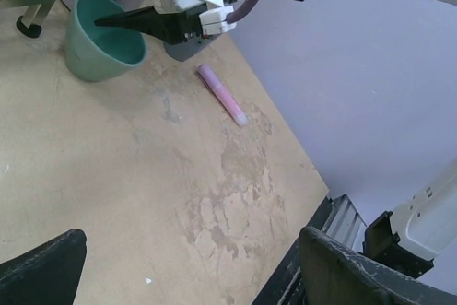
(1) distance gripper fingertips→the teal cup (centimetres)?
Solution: ~25.5 cm
